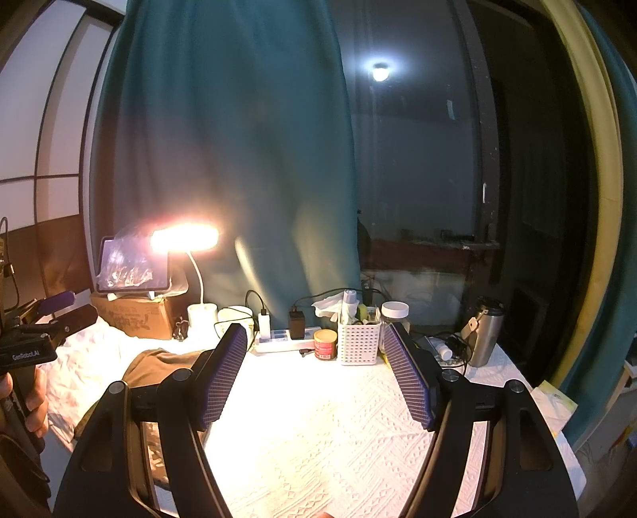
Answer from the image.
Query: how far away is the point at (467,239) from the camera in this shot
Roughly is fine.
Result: Around 24 inches
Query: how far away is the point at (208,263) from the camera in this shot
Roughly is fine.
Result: Around 24 inches
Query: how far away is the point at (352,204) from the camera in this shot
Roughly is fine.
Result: Around 19 inches
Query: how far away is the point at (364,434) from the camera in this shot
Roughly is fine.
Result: Around 14 inches
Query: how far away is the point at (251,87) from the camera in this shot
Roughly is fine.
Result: Around 16 inches
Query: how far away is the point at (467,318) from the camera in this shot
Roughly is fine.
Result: Around 24 inches
